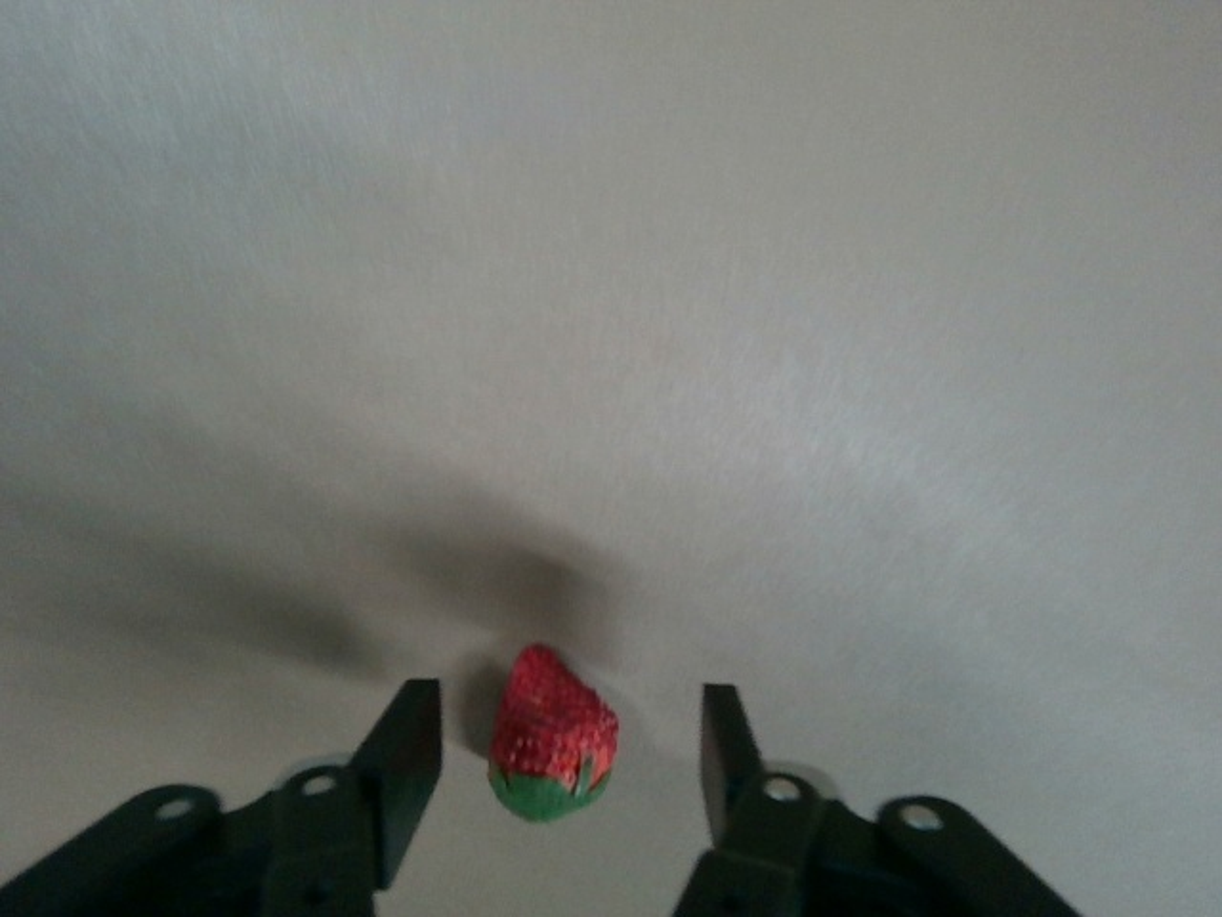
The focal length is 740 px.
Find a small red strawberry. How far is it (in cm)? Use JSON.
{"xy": [558, 734], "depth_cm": 16.5}
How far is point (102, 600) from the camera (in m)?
0.17
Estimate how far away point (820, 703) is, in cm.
20.1
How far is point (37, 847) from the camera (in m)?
0.17
